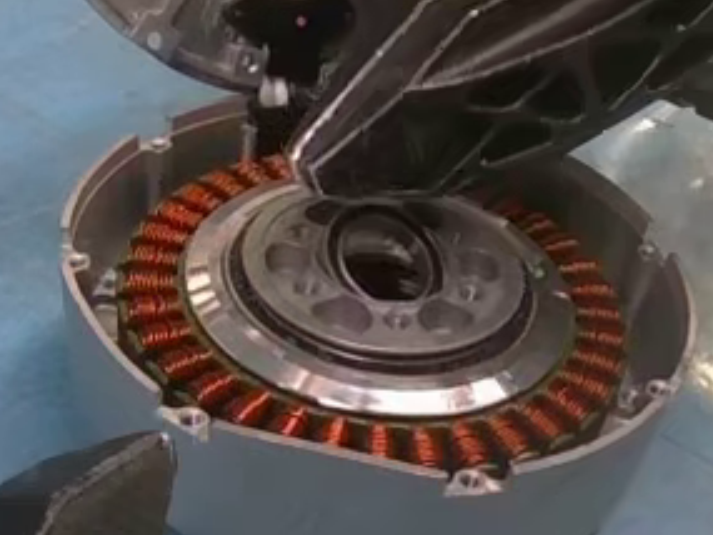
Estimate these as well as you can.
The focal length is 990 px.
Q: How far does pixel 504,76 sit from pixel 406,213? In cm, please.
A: 3.6 centimetres.
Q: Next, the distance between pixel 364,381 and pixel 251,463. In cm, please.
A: 2.2 centimetres.
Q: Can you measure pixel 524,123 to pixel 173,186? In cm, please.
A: 6.3 centimetres.
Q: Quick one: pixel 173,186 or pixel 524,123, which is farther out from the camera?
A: Pixel 173,186.
